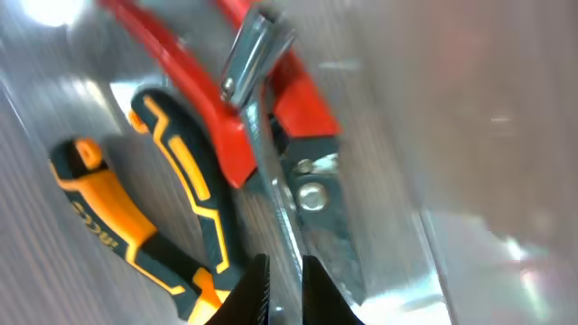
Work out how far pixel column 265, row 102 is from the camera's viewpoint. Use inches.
4.2 inches

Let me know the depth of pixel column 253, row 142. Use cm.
10.9 centimetres

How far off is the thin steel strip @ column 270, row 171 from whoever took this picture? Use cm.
11.3 centimetres

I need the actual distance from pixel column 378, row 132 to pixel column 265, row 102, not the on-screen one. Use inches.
2.1 inches

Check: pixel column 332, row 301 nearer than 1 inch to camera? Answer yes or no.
no

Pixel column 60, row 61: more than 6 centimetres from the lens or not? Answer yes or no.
yes

